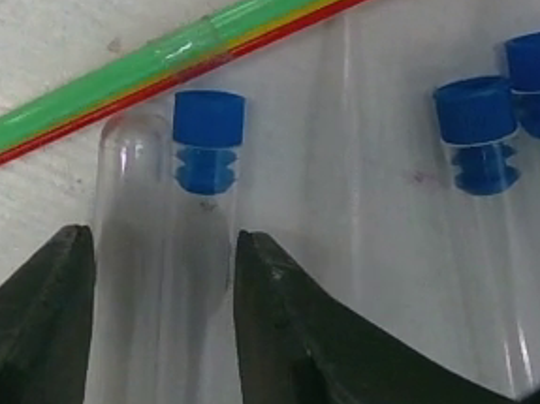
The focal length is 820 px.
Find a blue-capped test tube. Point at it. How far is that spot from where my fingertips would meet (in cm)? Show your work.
Where the fingertips would meet: pixel (161, 243), depth ≈ 14.9 cm
Blue-capped test tube: pixel (475, 111), depth ≈ 13.7 cm
Forward = object depth - fingertip depth = 13.7 - 14.9 = -1.2 cm
Right of the fingertips ≈ 5.3 cm
Down from the fingertips ≈ -2.4 cm
Distance = √(forward² + right² + down²) = √((-1.2)² + 5.3² + (-2.4)²) = 5.9 cm
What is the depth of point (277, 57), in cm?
14.8
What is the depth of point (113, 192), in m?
0.15
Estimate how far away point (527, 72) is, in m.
0.14
